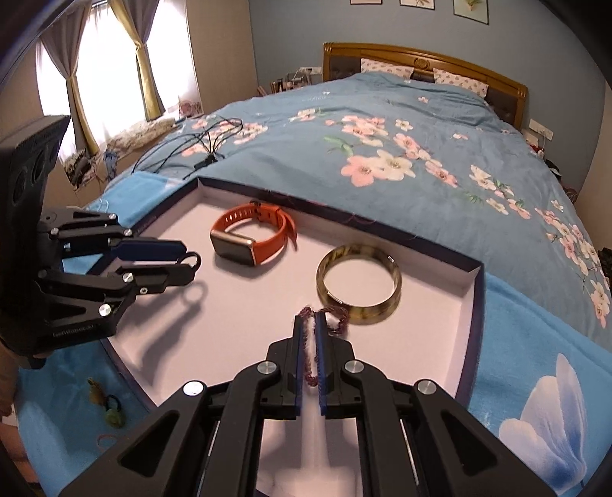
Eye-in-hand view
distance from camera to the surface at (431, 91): 1.101 m
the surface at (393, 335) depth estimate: 0.140 m
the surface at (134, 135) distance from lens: 1.381 m
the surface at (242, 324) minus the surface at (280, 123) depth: -0.543 m
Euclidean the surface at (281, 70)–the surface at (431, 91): 1.663 m
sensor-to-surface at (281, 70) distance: 1.889 m
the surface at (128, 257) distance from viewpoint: 0.133 m
